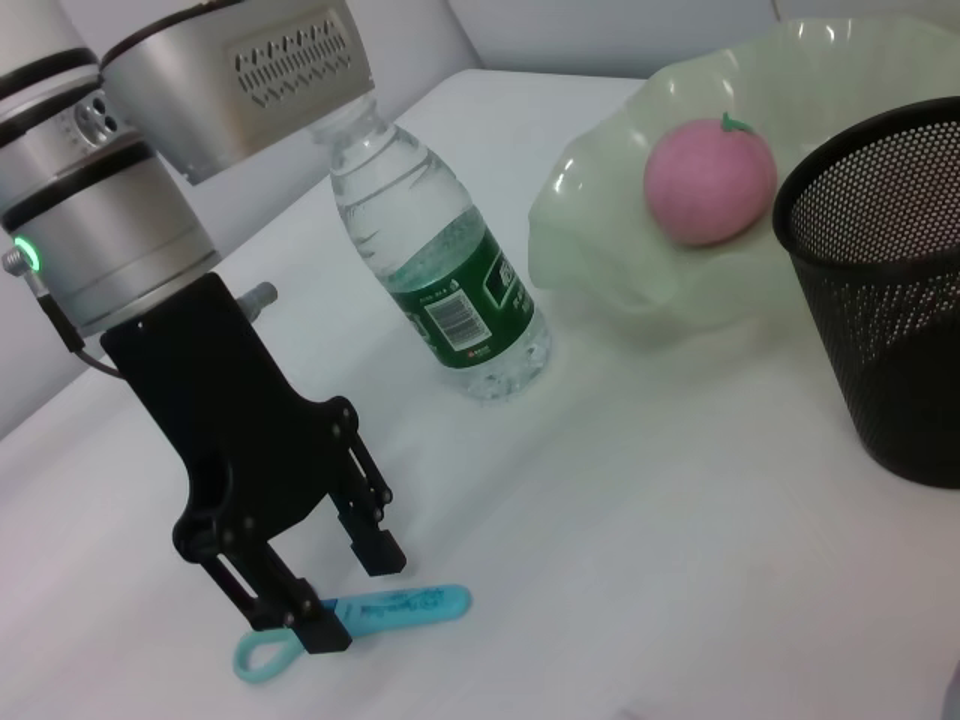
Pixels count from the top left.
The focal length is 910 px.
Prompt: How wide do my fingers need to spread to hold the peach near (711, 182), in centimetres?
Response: roughly 6.5 cm

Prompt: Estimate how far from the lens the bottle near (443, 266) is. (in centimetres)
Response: I'd say 42.4 cm.

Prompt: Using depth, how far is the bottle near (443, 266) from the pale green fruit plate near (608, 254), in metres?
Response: Around 0.109 m, point to point.

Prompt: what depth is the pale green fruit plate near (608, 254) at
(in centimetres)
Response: Maybe 49.0 cm.

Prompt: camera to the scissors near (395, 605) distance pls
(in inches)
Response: Estimated at 15.4 in.

